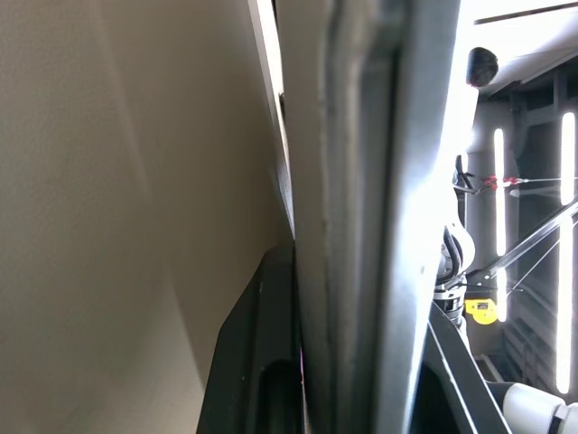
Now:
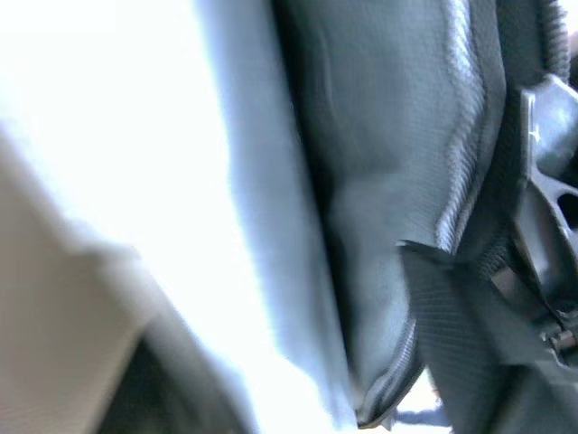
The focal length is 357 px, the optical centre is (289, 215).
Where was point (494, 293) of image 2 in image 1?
on the gripper
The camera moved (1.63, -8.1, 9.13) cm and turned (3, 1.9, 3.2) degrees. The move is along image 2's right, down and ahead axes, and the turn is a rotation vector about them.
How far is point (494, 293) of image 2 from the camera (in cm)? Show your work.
Same point in image 1: it moves with the camera, so can't triangulate
Depth: about 6.0 cm
